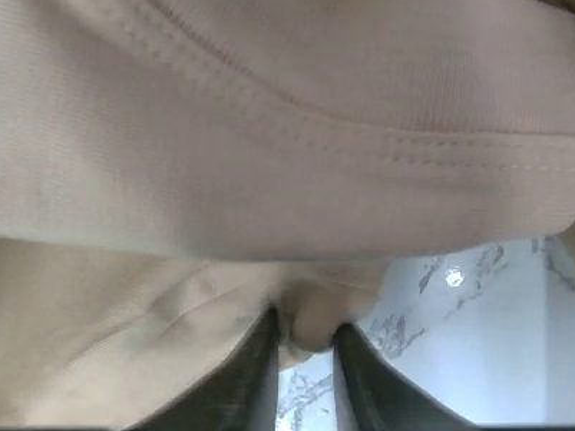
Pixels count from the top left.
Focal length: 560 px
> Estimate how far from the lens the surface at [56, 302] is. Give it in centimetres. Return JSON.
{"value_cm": 14.3}
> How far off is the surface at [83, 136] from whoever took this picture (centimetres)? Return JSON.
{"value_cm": 8.5}
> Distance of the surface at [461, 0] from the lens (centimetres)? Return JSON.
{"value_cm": 8.6}
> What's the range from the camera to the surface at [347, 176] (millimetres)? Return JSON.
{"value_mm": 88}
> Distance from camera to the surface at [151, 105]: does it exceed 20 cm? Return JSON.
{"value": false}
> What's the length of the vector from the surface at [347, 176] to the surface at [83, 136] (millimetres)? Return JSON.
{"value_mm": 40}
